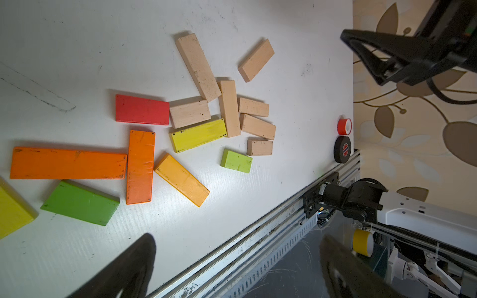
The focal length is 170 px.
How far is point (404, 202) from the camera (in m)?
0.366
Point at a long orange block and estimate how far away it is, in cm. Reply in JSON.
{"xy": [68, 163], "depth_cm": 17.4}
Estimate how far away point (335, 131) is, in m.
0.544
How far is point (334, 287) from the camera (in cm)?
8.1
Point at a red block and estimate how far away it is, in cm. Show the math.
Position in the image: (142, 109)
Opposite edges: (140, 123), (143, 98)
Apparent size = √((143 − 140)² + (123 − 98)²) = 25 px
True size ≈ 3.0 cm
Distance from the camera = focal length × true size / apparent size = 170 × 3.0 / 25 = 20.4 cm
